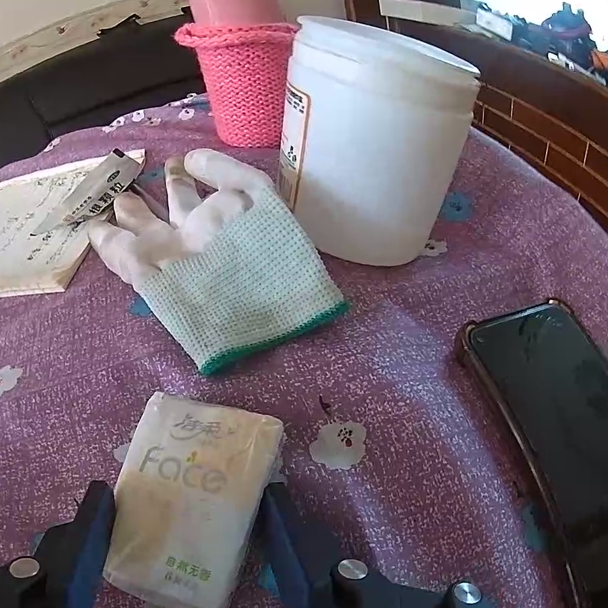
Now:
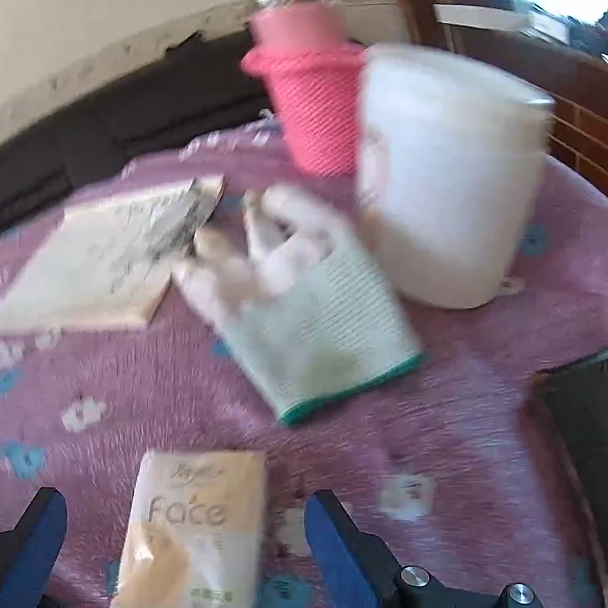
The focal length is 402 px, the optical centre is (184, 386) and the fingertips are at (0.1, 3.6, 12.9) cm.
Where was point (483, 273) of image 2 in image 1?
[408, 232]
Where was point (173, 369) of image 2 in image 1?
[90, 330]
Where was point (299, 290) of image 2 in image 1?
[216, 245]
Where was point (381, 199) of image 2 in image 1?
[303, 160]
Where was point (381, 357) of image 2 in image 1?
[303, 306]
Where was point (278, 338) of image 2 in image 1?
[196, 293]
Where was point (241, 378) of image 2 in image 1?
[159, 334]
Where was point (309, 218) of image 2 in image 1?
[229, 177]
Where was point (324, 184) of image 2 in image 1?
[249, 153]
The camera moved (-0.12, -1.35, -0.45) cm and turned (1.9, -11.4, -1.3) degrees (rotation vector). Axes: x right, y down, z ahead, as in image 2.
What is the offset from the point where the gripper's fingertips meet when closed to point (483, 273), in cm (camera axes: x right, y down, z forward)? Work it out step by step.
In image 1: (408, 232)
Lens distortion: too large to triangulate
Depth by eye ≈ 14.1 cm
Right of the camera ≈ 13.8 cm
Down from the camera ≈ -5.2 cm
Offset = (right, down, depth) − fingertips = (13.8, -5.2, 14.1) − (0.1, 3.6, 12.9) = (13.7, -8.8, 1.2) cm
Between the fingers? no
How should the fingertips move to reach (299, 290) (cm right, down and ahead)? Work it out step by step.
In image 1: (216, 245)
Lens distortion: too large to triangulate
Depth by eye ≈ 16.6 cm
Right of the camera ≈ 5.0 cm
Down from the camera ≈ -4.2 cm
Offset = (right, down, depth) − fingertips = (5.0, -4.2, 16.6) − (0.1, 3.6, 12.9) = (4.9, -7.8, 3.7) cm
Between the fingers? no
